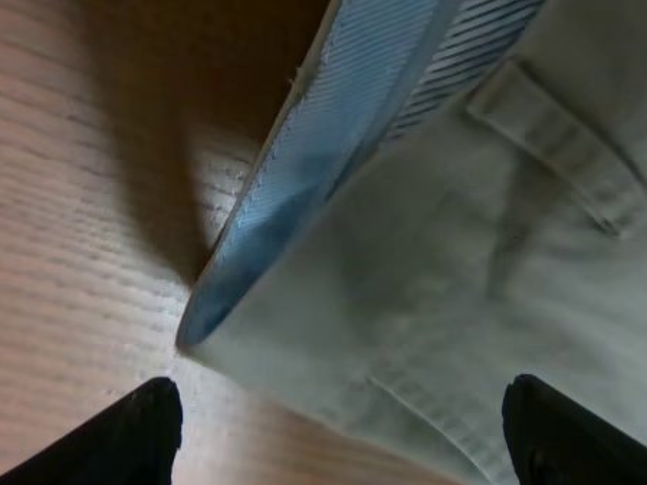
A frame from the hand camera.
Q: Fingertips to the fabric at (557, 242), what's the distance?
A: Roughly 6.3 cm.
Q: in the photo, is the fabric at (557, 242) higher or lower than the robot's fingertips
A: Higher.
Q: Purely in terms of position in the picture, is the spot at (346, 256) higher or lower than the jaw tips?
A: Higher.
